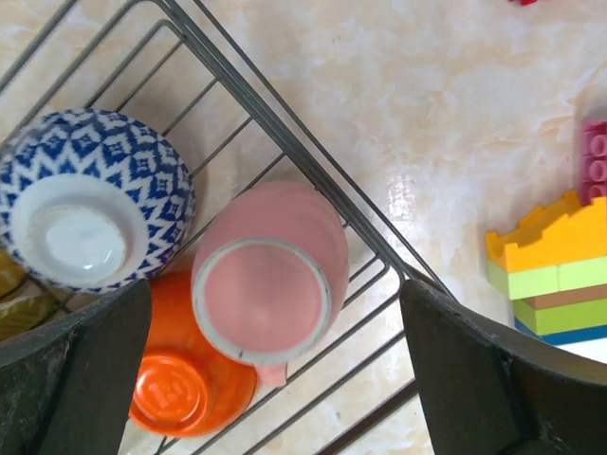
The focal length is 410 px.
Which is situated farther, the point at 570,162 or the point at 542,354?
the point at 570,162

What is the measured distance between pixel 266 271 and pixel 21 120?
22.7cm

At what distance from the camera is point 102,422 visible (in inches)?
4.08

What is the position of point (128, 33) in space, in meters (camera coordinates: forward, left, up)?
(0.260, 0.113, 0.125)

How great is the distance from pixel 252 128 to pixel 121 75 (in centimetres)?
9.3

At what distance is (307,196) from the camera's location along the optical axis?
0.696 ft

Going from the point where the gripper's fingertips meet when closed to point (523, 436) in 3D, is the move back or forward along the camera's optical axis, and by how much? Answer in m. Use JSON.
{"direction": "back", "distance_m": 0.073}

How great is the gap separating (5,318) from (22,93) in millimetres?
153

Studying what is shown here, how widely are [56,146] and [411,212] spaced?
220 millimetres

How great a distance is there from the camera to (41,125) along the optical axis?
0.697 feet

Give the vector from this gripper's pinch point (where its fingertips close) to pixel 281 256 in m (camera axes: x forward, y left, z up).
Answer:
(0.014, -0.001, 0.010)

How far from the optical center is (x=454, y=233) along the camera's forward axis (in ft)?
0.959

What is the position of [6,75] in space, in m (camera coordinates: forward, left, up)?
(0.265, 0.199, 0.102)

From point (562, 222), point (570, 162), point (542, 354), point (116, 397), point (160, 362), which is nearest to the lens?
point (542, 354)

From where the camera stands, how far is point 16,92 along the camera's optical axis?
267 mm

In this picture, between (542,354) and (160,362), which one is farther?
(160,362)

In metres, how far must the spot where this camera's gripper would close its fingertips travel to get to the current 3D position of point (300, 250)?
0.021

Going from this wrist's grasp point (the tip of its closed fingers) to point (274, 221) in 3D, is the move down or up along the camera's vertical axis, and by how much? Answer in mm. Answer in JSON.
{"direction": "up", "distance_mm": 24}

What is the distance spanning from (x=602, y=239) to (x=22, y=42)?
39.3 cm

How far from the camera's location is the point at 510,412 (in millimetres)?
79

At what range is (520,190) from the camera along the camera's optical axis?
285 mm

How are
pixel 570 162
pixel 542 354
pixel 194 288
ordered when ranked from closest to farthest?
1. pixel 542 354
2. pixel 194 288
3. pixel 570 162

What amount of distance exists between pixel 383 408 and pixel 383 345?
0.181 feet

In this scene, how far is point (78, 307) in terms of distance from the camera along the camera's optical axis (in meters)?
0.301

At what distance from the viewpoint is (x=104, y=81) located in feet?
0.874

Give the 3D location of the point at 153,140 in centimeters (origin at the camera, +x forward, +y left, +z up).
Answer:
(22.7, 8.4, 4.9)

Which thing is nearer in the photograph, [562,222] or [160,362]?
[160,362]
